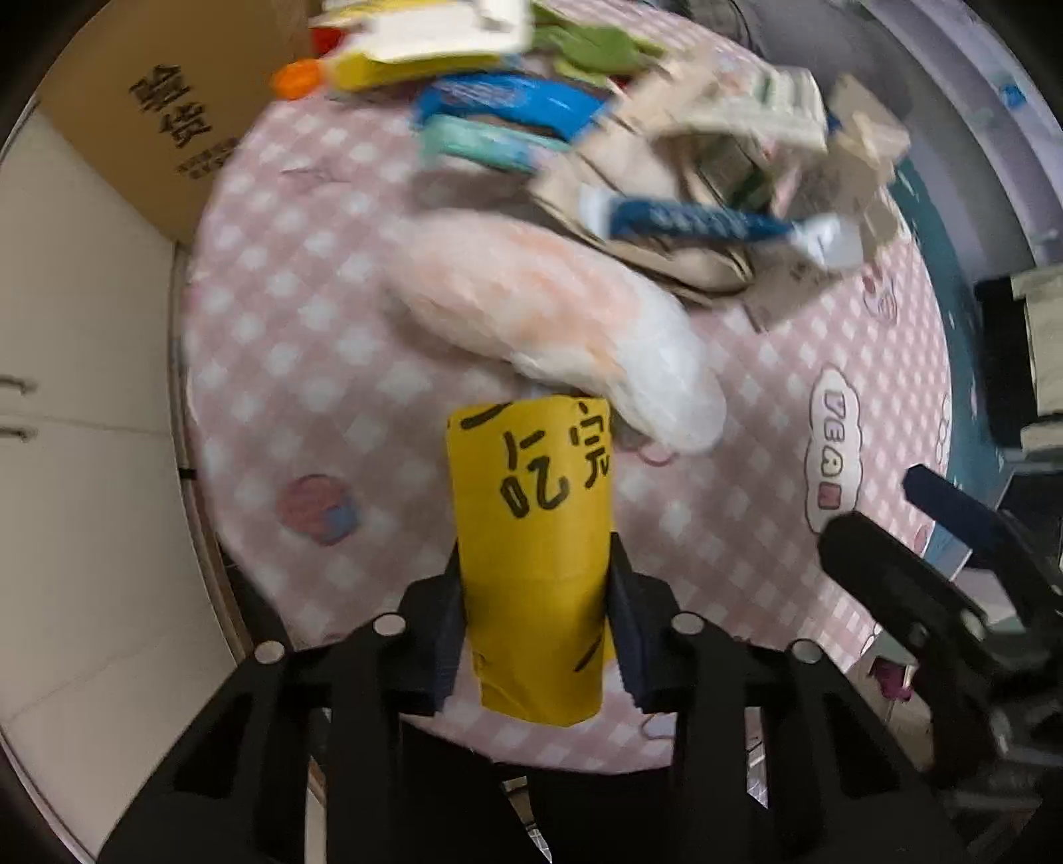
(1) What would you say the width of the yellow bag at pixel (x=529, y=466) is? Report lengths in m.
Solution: 0.038 metres
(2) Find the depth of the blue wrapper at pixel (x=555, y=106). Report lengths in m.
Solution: 0.125 metres
